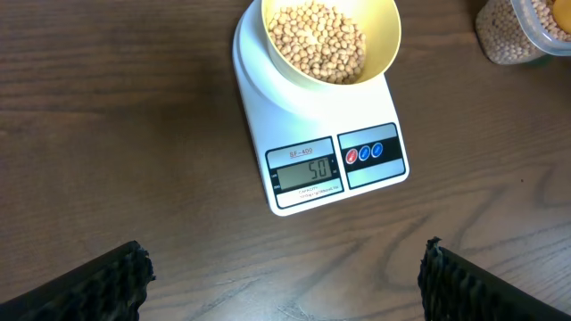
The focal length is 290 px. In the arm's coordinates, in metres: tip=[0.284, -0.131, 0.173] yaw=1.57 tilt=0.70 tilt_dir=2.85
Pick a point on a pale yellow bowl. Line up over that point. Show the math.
Pale yellow bowl: at (373, 22)
Where the gripper would land: (241, 237)
Gap right in the image ≈ 0.108 m
Gap up in the image ≈ 0.196 m
Image right, in the arm's axes = (cos(yaw), sin(yaw)) = (cos(1.57), sin(1.57)) = (0.001, 1.000)
Image up, in the arm's axes = (-sin(yaw), cos(yaw)) = (-1.000, 0.001)
Move = gap right * image right + gap up * image up = 0.108 * (0.001, 1.000) + 0.196 * (-1.000, 0.001) = (-0.196, 0.108) m
New position = tip + move = (0.284, -0.131) + (-0.196, 0.108) = (0.088, -0.023) m
Distance to move = sqrt((-0.196)^2 + 0.108^2) = 0.224 m
Already lined up (within 0.02 m)? 0.224 >= 0.02, so no
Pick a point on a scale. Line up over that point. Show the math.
Scale: at (327, 136)
Where the gripper would land: (241, 237)
Gap right in the image ≈ 0.077 m
Gap up in the image ≈ 0.095 m
Image right, in the arm's axes = (cos(yaw), sin(yaw)) = (cos(1.57), sin(1.57)) = (0.001, 1.000)
Image up, in the arm's axes = (-sin(yaw), cos(yaw)) = (-1.000, 0.001)
Move = gap right * image right + gap up * image up = 0.077 * (0.001, 1.000) + 0.095 * (-1.000, 0.001) = (-0.095, 0.077) m
New position = tip + move = (0.284, -0.131) + (-0.095, 0.077) = (0.189, -0.054) m
Distance to move = sqrt((-0.095)^2 + 0.077^2) = 0.122 m
Already lined up (within 0.02 m)? 0.122 >= 0.02, so no
